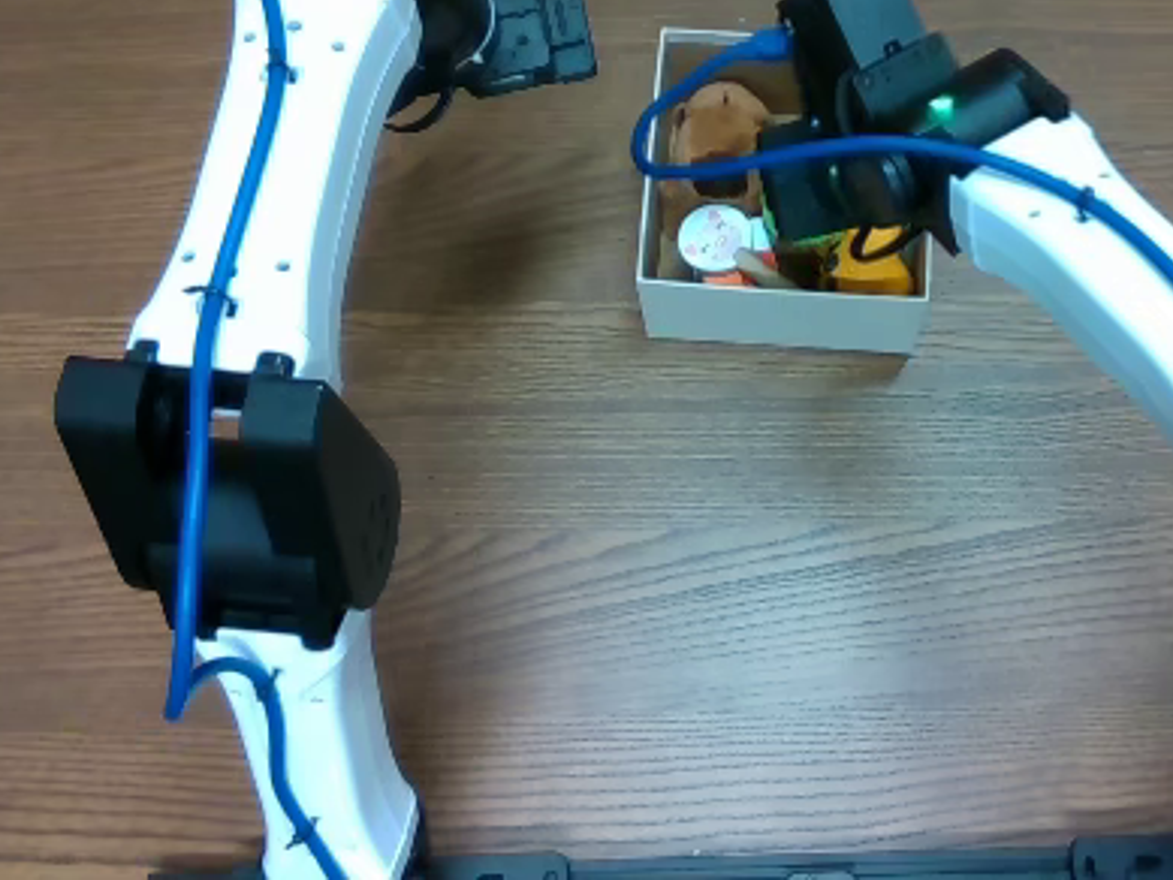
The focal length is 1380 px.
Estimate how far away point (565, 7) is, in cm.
75.3
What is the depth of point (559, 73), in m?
0.751
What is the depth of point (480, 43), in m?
0.709
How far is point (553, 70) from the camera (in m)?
0.737
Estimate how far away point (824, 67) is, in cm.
68.0
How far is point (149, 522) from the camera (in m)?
0.499
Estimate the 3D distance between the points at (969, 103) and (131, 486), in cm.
37.0
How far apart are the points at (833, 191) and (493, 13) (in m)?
0.202
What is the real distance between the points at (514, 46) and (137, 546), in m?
0.335
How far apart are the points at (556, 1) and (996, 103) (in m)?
0.276
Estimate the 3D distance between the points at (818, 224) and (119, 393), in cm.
40.6
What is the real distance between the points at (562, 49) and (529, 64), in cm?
2.8
